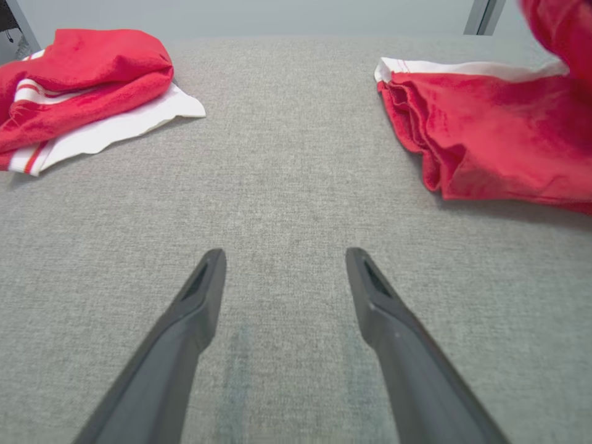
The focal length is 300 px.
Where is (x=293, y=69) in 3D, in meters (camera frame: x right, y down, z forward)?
(-0.002, -0.141, 0.287)

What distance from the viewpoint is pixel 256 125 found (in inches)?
8.63

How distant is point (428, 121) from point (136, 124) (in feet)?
0.651

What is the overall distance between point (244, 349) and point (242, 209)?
7.5 cm

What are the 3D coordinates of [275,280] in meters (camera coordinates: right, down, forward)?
(-0.010, 0.028, 0.142)

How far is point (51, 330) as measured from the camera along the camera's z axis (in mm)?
133

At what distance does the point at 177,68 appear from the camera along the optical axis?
30.6 cm

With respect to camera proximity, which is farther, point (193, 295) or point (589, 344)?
point (589, 344)

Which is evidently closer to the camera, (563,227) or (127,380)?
(127,380)

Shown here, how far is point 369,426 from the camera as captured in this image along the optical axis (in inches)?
4.26

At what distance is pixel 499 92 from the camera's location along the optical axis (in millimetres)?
205

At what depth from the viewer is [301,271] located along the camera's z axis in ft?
0.475

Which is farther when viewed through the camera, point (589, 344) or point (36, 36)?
point (36, 36)

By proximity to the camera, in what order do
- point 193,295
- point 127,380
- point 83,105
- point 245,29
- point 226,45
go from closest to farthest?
point 127,380 → point 193,295 → point 83,105 → point 226,45 → point 245,29

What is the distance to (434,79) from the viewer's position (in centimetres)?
22.0

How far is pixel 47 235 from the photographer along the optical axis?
16.4cm

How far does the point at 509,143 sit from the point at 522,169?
2.5 cm

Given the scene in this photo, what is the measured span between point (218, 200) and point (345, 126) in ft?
0.341

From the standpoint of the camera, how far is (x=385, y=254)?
0.487ft

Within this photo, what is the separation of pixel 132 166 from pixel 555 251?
0.805 feet

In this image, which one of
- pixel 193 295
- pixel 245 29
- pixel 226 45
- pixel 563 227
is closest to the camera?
pixel 193 295

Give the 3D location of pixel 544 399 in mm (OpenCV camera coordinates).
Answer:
(97, 69, 111)

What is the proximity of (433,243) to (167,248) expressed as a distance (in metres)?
0.135
